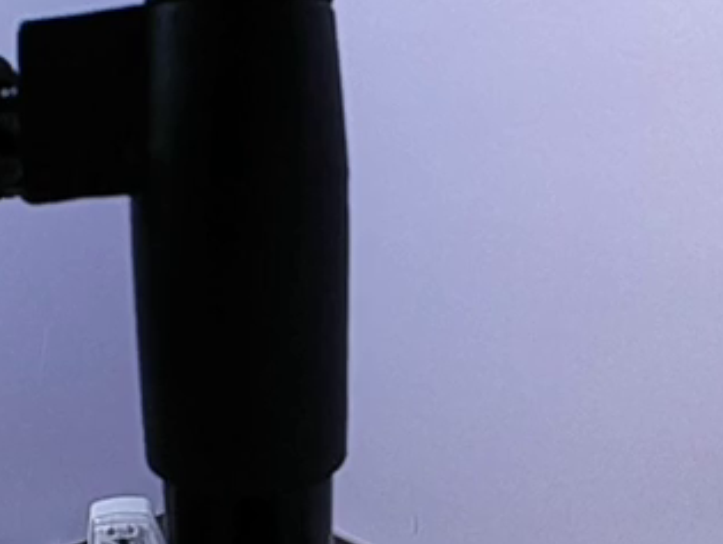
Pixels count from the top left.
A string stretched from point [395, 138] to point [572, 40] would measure 196 mm.
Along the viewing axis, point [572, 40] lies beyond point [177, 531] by 472 mm.
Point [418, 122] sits 671 mm from the camera.
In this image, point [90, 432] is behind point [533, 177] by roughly 233 mm.
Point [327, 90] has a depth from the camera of 77 mm.
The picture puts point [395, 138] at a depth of 691 mm.
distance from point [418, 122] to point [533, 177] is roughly 125 mm
